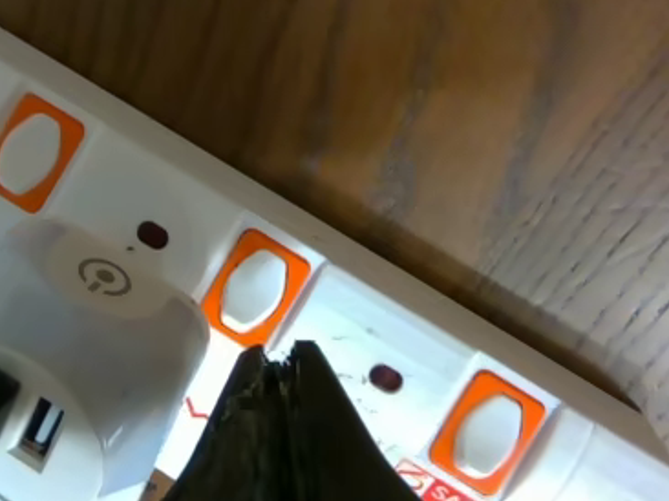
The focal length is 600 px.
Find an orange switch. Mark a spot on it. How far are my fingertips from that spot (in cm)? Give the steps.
Where the fingertips would meet: at (259, 397), depth ~ 9.5 cm
Orange switch: at (41, 136), depth ~ 12.4 cm
Ahead = object depth - fingertip depth = 12.4 - 9.5 = 2.9 cm
Right of the fingertips ~ -4.6 cm
Down from the fingertips ~ -4.4 cm
Total distance = sqrt(ahead**2 + right**2 + down**2) = sqrt(2.9**2 + (-4.6)**2 + (-4.4)**2) = 7.0 cm
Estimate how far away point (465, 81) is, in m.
0.125
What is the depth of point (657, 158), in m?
0.120
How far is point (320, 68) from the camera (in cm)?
13.1
